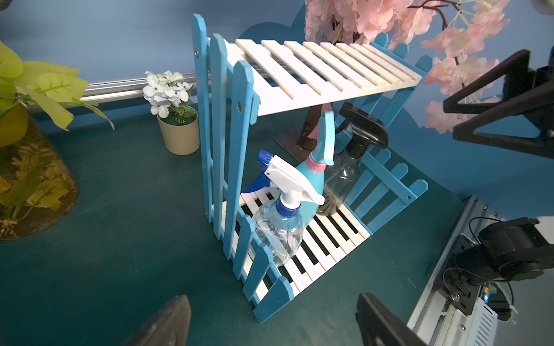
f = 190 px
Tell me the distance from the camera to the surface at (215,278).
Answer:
around 0.306 meters
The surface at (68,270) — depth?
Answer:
around 0.272 meters
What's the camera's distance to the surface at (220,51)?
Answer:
around 0.143 meters
